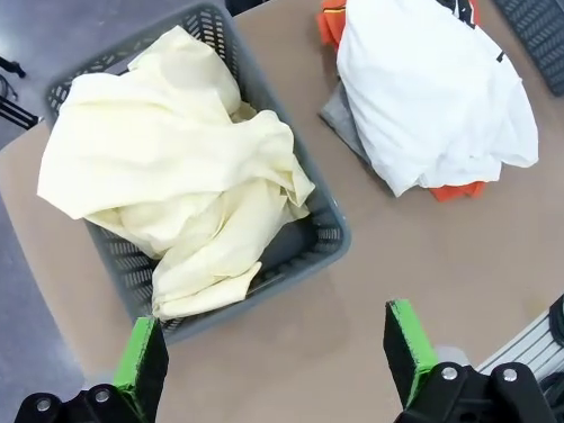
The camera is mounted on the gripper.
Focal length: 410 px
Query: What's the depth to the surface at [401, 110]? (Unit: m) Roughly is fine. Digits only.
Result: 0.44
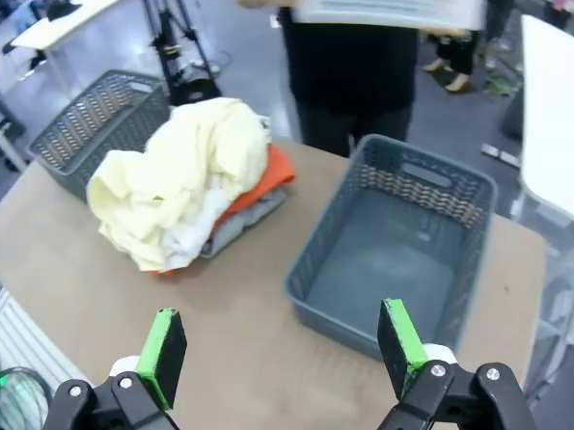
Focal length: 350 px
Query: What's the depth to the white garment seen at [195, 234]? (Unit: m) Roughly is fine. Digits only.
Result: 0.51
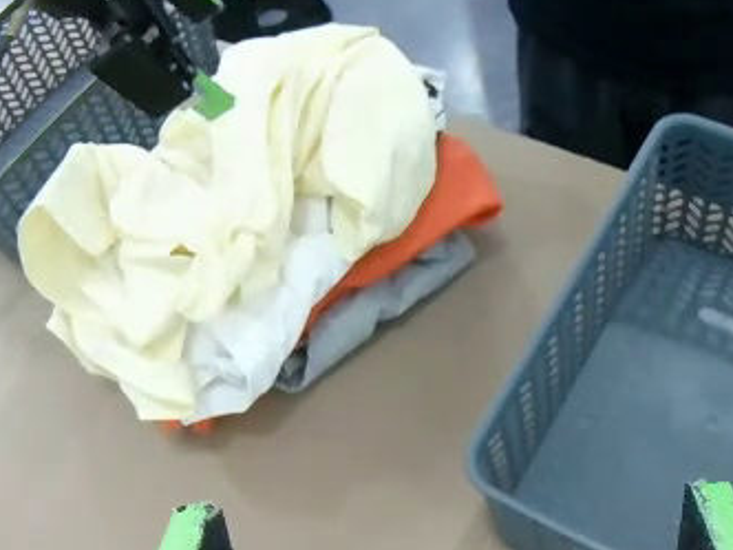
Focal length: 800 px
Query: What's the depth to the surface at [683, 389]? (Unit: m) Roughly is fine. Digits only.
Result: 0.53
